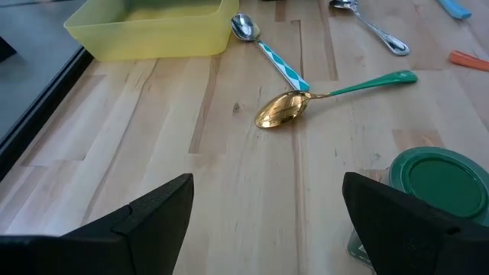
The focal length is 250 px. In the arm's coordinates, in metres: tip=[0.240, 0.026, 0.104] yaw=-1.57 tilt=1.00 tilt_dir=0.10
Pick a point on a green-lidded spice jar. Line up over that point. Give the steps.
Green-lidded spice jar: pixel (432, 173)
Where the gripper would land: (281, 249)
Gap right in the picture ≈ 0.077 m
Gap up in the picture ≈ 0.007 m
Picture right, in the arm's axes = (cos(yaw), sin(yaw)) = (cos(-1.57), sin(-1.57)) = (0.001, -1.000)
Picture up, in the arm's axes = (-sin(yaw), cos(yaw)) = (1.000, 0.001)
Move = gap right × picture right + gap up × picture up = 0.077 × (0.001, -1.000) + 0.007 × (1.000, 0.001) = (0.007, -0.077) m
New position = tip + move = (0.240, 0.026) + (0.007, -0.077) = (0.247, -0.051) m
Length of the move = √(0.007² + (-0.077)²) = 0.077 m
Lined up before the move (within 0.02 m)? 0.077 ≥ 0.02, so no
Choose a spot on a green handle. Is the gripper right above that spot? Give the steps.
Green handle: pixel (403, 76)
Where the gripper would land: (281, 249)
Gap right in the picture ≈ 0.156 m
Gap up in the picture ≈ 0.181 m
Picture right, in the arm's axes = (cos(yaw), sin(yaw)) = (cos(-1.57), sin(-1.57)) = (0.001, -1.000)
Picture up, in the arm's axes = (-sin(yaw), cos(yaw)) = (1.000, 0.001)
Move = gap right × picture right + gap up × picture up = 0.156 × (0.001, -1.000) + 0.181 × (1.000, 0.001) = (0.181, -0.156) m
New position = tip + move = (0.240, 0.026) + (0.181, -0.156) = (0.421, -0.130) m
Length of the move = √(0.181² + (-0.156)²) = 0.239 m
Lined up (within 0.02 m)? 0.239 ≥ 0.02, so no
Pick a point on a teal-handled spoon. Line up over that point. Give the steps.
Teal-handled spoon: pixel (287, 105)
Where the gripper would land: (281, 249)
Gap right in the picture ≈ 0.019 m
Gap up in the picture ≈ 0.149 m
Picture right, in the arm's axes = (cos(yaw), sin(yaw)) = (cos(-1.57), sin(-1.57)) = (0.001, -1.000)
Picture up, in the arm's axes = (-sin(yaw), cos(yaw)) = (1.000, 0.001)
Move = gap right × picture right + gap up × picture up = 0.019 × (0.001, -1.000) + 0.149 × (1.000, 0.001) = (0.149, -0.019) m
New position = tip + move = (0.240, 0.026) + (0.149, -0.019) = (0.389, 0.007) m
Length of the move = √(0.149² + (-0.019)²) = 0.150 m
Lined up before the move (within 0.02 m)? 0.150 ≥ 0.02, so no
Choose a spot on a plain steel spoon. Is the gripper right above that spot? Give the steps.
Plain steel spoon: pixel (396, 45)
Where the gripper would land: (281, 249)
Gap right in the picture ≈ 0.172 m
Gap up in the picture ≈ 0.248 m
Picture right, in the arm's axes = (cos(yaw), sin(yaw)) = (cos(-1.57), sin(-1.57)) = (0.001, -1.000)
Picture up, in the arm's axes = (-sin(yaw), cos(yaw)) = (1.000, 0.001)
Move = gap right × picture right + gap up × picture up = 0.172 × (0.001, -1.000) + 0.248 × (1.000, 0.001) = (0.248, -0.172) m
New position = tip + move = (0.240, 0.026) + (0.248, -0.172) = (0.488, -0.146) m
Length of the move = √(0.248² + (-0.172)²) = 0.302 m
Lined up (within 0.02 m)? 0.302 ≥ 0.02, so no
